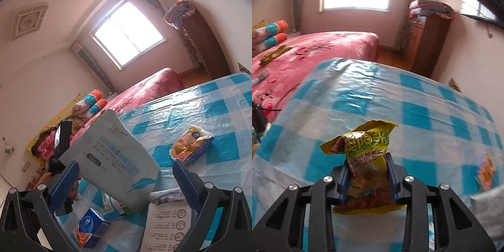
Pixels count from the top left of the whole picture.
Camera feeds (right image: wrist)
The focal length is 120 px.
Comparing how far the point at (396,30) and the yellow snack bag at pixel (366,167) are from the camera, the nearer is the yellow snack bag at pixel (366,167).
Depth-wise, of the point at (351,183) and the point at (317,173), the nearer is the point at (351,183).
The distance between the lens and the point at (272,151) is 4.3 inches.
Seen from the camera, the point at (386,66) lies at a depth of 11.6 inches.
